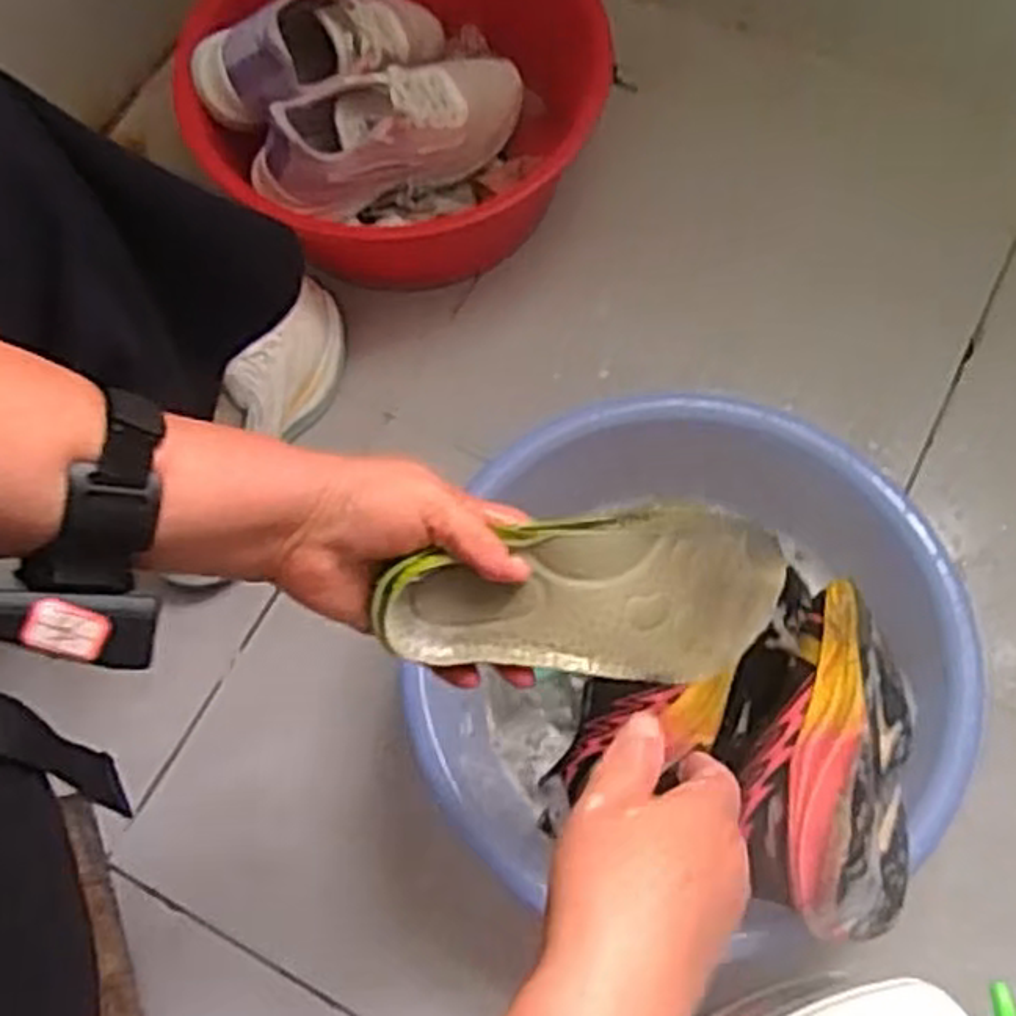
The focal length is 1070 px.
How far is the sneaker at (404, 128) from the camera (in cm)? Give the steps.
Edges: (251, 178), (524, 88)
Physical size across the line of sight ≈ 23.5 cm
Size in pixels = √((524 - 251)² + (178 - 88)²) = 287 px
Distance from the camera = focal length × physical size / size in pixels = 1070 × 23.5 / 287 = 87.6 cm
